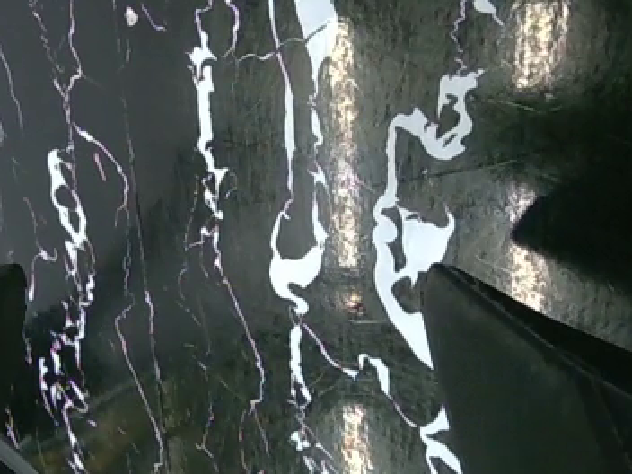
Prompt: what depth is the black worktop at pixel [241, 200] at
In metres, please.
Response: That's 0.219 m.

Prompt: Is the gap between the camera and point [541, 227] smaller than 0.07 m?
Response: No.

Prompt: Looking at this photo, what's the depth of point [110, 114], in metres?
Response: Looks like 0.250 m.

